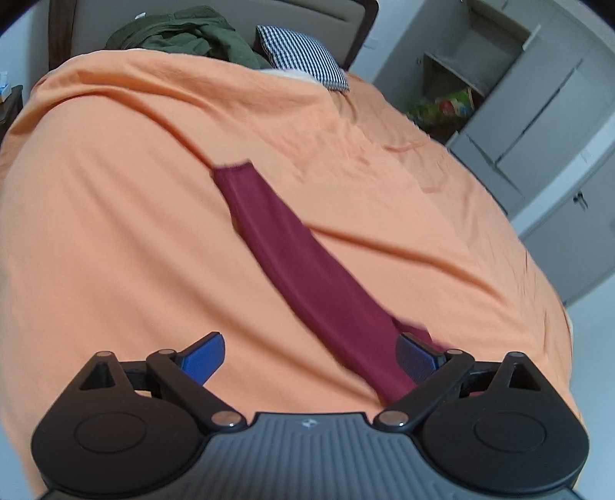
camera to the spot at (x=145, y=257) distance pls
The distance from the camera to the spot at (x=145, y=257) is 10.1 inches.
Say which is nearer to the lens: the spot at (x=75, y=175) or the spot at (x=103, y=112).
When the spot at (x=75, y=175) and the spot at (x=103, y=112) are compared by distance to the camera, the closer is the spot at (x=75, y=175).
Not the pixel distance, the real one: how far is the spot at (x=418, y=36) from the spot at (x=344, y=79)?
A straight line from the spot at (x=418, y=36) to the spot at (x=344, y=79) would be 61.6 inches long.
